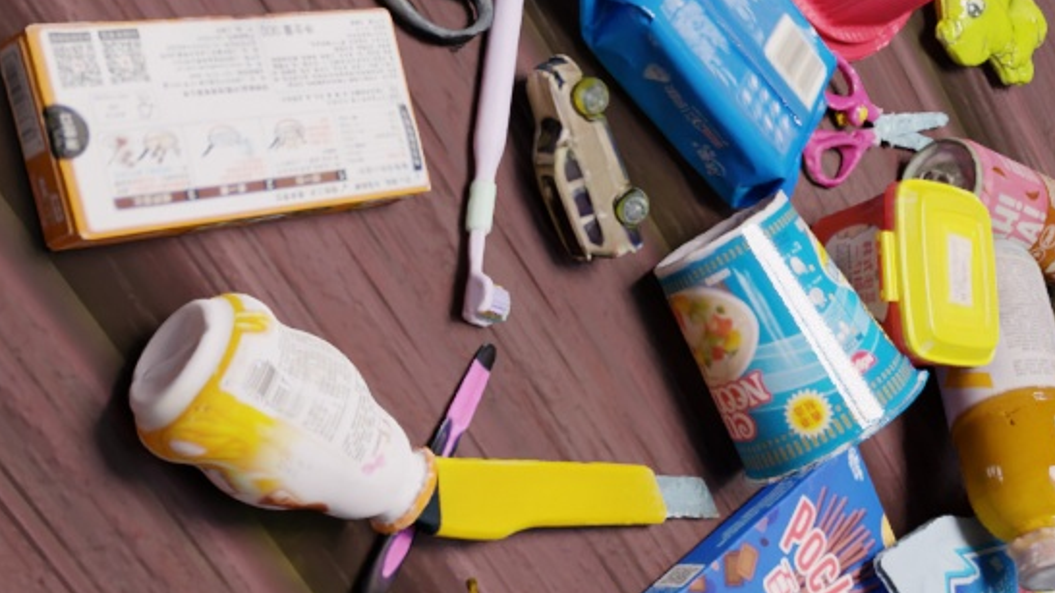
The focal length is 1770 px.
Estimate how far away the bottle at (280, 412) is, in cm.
63.2
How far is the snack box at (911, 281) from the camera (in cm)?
89.1
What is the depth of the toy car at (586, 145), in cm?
76.8
